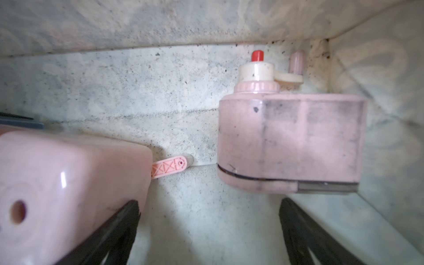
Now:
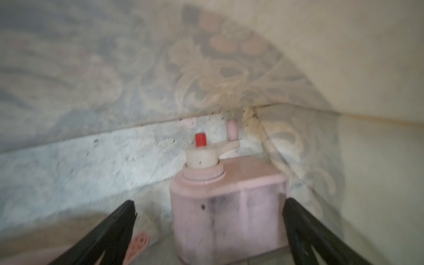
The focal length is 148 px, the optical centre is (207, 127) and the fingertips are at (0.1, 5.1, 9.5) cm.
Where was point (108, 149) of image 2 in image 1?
[167, 65]
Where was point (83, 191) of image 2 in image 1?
[143, 102]
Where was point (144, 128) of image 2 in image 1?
[200, 49]
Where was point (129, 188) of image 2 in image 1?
[179, 110]
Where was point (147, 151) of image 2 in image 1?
[199, 76]
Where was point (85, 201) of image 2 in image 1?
[143, 112]
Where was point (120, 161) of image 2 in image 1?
[174, 81]
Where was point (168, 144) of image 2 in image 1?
[220, 72]
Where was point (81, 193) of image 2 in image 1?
[141, 103]
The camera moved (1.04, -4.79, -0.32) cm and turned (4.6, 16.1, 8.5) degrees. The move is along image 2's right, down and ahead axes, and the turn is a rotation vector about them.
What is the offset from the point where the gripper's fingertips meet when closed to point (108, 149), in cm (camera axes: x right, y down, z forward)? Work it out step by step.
Match in image 1: (167, 65)
Lens distortion: small, but non-square pixels can throw off triangulation
Estimated depth ≈ 13.1 cm
Right of the camera ≈ -8.7 cm
Down from the camera ≈ 1.8 cm
From the fingertips = (right, down, depth) - fingertips = (-8.7, 1.8, 13.1) - (0.1, 5.1, 9.5) = (-8.8, -3.3, 3.6) cm
Between the fingers? no
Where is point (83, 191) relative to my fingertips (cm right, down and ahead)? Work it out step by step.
Match in image 1: (143, 102)
Lens distortion: small, but non-square pixels can throw off triangulation
Estimated depth ≈ 12.4 cm
Right of the camera ≈ -10.3 cm
Down from the camera ≈ 5.0 cm
From the fingertips = (right, down, depth) - fingertips = (-10.3, 5.0, 12.4) - (0.1, 5.1, 9.5) = (-10.4, -0.1, 2.9) cm
Between the fingers? no
